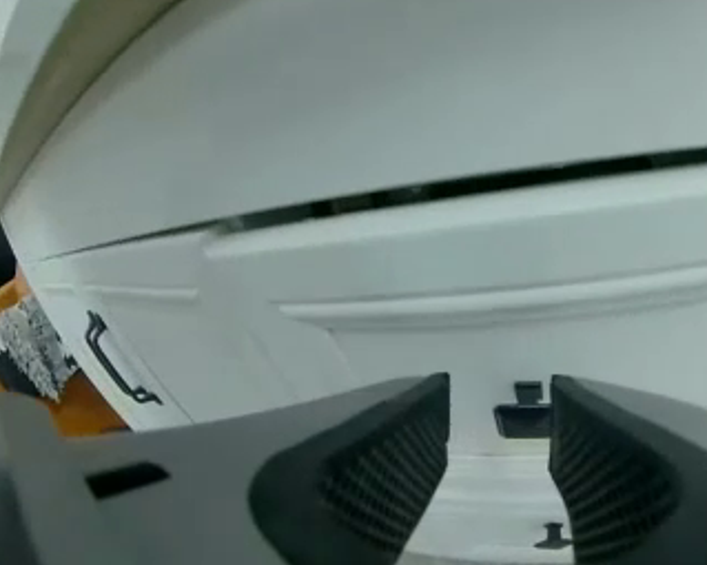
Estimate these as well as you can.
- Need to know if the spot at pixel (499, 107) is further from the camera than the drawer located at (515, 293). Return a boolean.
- false
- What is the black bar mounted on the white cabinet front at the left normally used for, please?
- Pulling the cabinet open.
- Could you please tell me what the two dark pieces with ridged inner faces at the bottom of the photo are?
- They are the fingers of the gripper that the camera is mounted on.
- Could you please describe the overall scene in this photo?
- The photo is a wide, distorted close-up of white kitchen-style cabinetry with dark hardware, seen between the two dark, ridged fingers of a gripper. A dark gap runs along the top of one of the fronts. At the left edge, there is an orange-brown surface with something shaggy and grey-white on it.
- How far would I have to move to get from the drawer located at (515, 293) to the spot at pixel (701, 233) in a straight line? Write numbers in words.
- seven centimetres
